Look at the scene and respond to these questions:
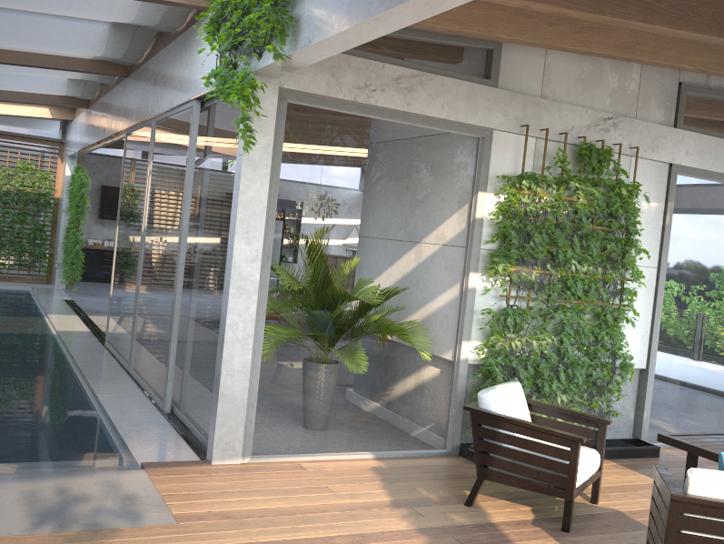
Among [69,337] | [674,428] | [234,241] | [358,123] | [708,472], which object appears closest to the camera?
[708,472]

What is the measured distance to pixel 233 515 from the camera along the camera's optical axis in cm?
470

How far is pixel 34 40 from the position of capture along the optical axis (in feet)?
29.5

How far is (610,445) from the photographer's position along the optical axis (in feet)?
23.4

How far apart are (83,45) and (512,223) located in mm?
5622

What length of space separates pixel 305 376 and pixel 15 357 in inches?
193

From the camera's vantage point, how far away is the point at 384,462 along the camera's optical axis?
20.0 ft

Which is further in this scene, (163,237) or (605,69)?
(163,237)

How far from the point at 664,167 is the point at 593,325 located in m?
1.62

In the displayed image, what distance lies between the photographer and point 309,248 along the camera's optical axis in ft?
19.3

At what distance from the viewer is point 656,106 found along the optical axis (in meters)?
7.16

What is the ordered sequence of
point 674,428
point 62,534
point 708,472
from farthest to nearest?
point 674,428, point 62,534, point 708,472

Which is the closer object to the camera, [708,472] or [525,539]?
[708,472]

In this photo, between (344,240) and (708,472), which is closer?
(708,472)

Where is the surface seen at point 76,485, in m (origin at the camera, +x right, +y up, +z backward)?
(-1.73, -1.29, -4.99)

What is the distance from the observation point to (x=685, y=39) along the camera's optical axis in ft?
21.5

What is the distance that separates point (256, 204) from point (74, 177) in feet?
37.2

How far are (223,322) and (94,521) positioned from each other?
5.40 feet

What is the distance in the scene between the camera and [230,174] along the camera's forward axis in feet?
20.2

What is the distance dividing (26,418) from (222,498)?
260 cm

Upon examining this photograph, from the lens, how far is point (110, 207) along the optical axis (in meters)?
19.5

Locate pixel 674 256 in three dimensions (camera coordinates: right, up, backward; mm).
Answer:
(2934, 149, -7432)

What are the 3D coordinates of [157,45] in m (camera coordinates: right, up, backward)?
(-2.22, 2.46, -8.85)
